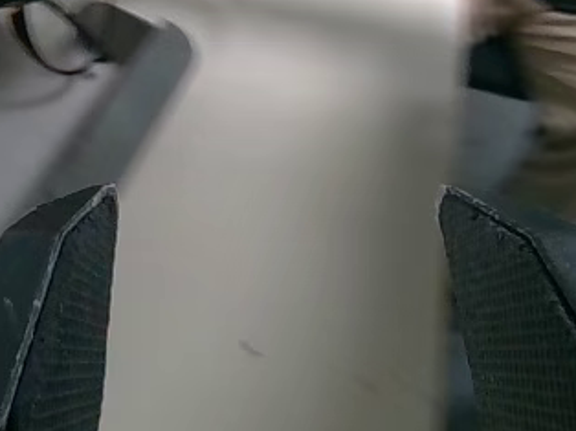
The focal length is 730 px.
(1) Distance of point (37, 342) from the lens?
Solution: 6.5 cm
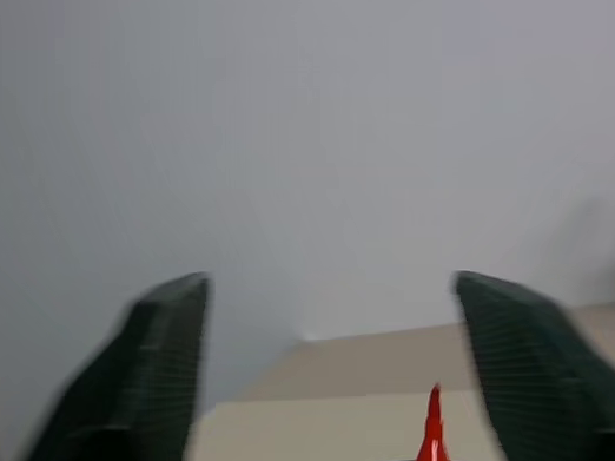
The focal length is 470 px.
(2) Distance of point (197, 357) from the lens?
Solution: 8.8 cm
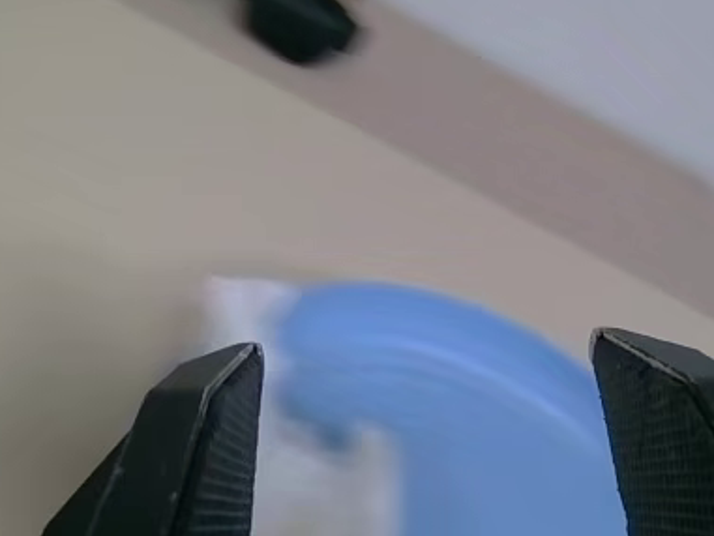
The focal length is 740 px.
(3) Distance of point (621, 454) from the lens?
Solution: 9.2 cm
